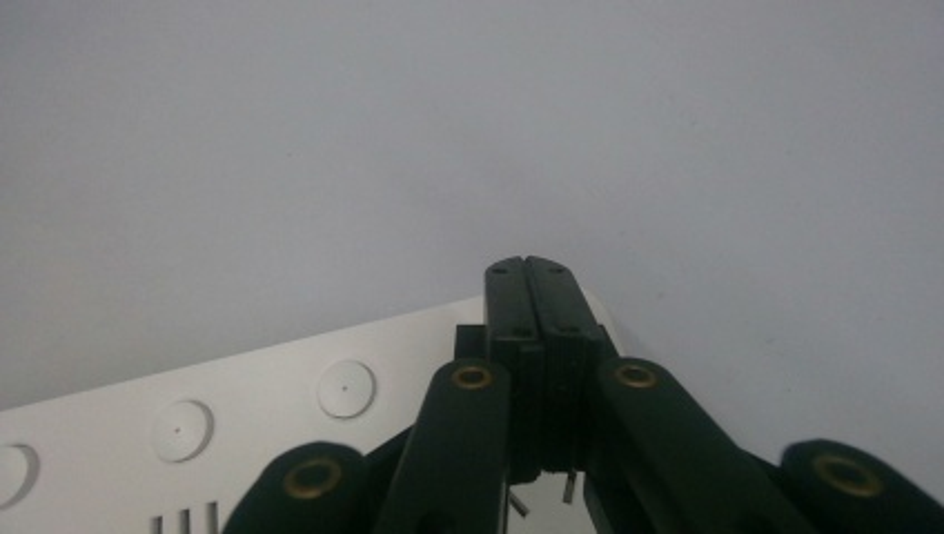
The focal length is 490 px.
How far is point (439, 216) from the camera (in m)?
0.180
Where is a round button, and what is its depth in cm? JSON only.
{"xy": [181, 430], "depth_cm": 12.1}
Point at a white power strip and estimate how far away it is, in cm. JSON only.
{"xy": [136, 457], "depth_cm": 12.0}
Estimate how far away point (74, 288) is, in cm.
16.8
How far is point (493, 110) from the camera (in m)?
0.199
